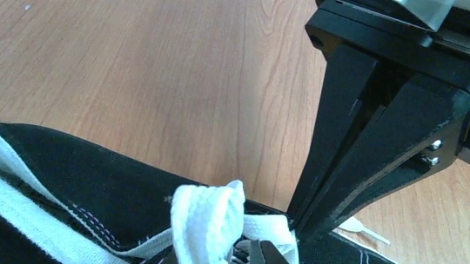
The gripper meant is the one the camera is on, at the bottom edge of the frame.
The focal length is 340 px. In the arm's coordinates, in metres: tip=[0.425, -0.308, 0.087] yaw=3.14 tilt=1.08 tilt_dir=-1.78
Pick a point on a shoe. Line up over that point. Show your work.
Shoe: at (63, 223)
Where the gripper would land: (226, 261)
Error right in the image ≈ -0.047 m
Error up in the image ≈ 0.015 m
Image right, in the arm's axes = (cos(yaw), sin(yaw)) = (cos(3.14), sin(3.14)) = (-1.000, 0.002)
Image up, in the arm's axes = (-sin(yaw), cos(yaw)) = (-0.002, -1.000)
Move = error right × image right + error up × image up = -0.047 × (-1.000, 0.002) + 0.015 × (-0.002, -1.000) = (0.047, -0.015) m
New position = tip + move = (0.425, -0.308) + (0.047, -0.015) = (0.472, -0.323) m
Length of the move = √(0.047² + (-0.015)²) = 0.049 m
Lined up already (within 0.02 m)? 0.049 ≥ 0.02, so no
